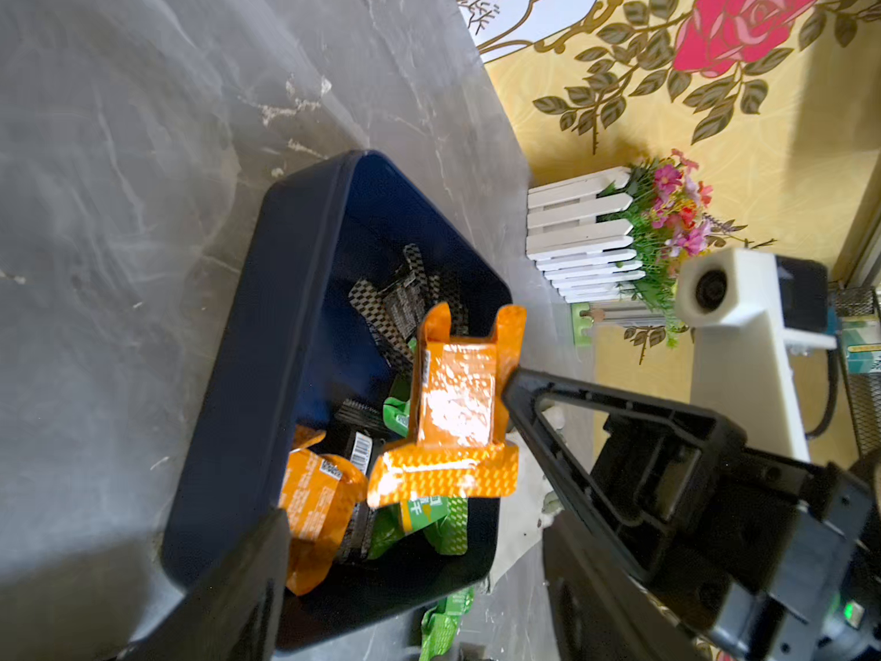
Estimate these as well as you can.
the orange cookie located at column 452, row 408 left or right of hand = right
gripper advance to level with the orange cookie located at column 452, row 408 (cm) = 6.7
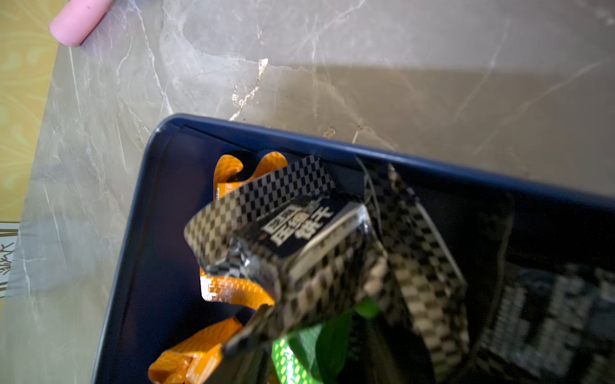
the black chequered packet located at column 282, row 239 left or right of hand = left
